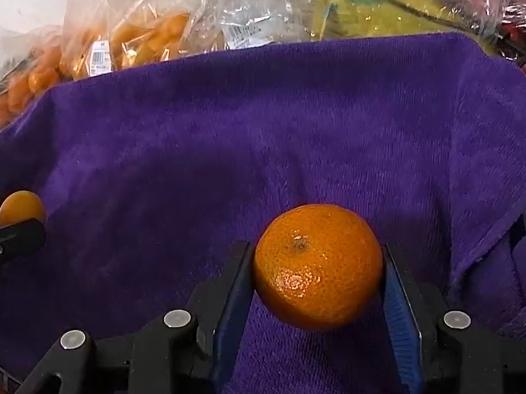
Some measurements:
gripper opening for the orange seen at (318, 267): 39 mm
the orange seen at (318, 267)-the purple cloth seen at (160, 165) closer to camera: the orange
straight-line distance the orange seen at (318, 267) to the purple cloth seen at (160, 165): 145 mm
